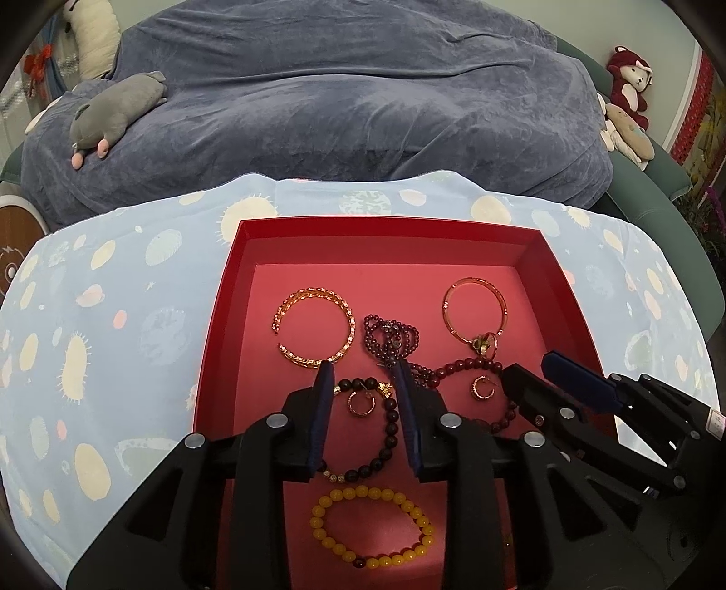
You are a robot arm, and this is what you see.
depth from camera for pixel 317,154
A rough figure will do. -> 0.61 metres
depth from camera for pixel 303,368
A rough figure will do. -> 0.17 metres
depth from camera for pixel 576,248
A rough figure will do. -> 0.27 metres
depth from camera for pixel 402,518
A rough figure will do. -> 0.12 metres
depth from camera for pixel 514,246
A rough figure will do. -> 0.22 metres
